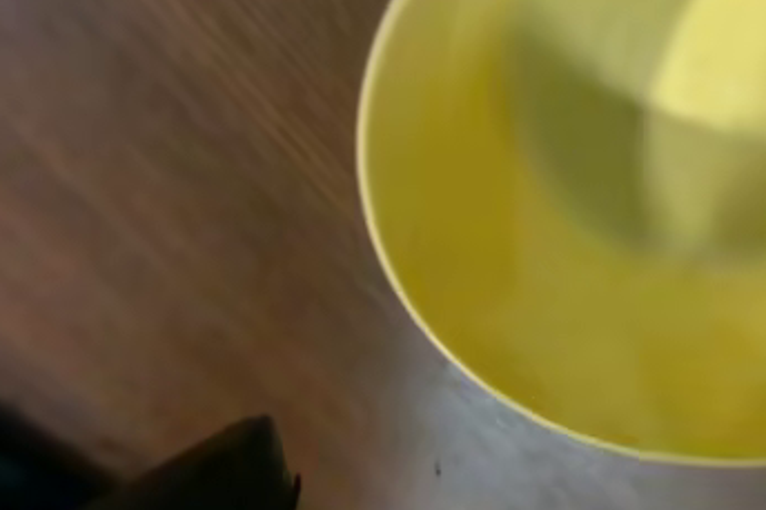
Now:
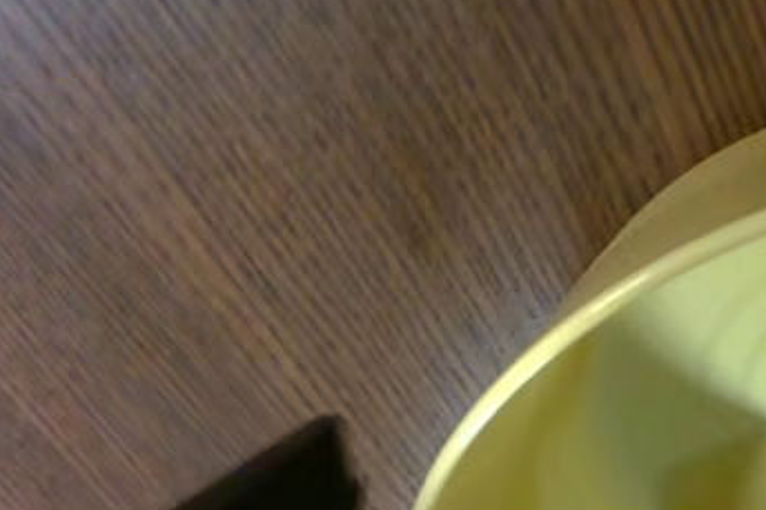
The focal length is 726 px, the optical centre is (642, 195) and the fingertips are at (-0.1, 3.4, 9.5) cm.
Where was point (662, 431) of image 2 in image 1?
[589, 150]
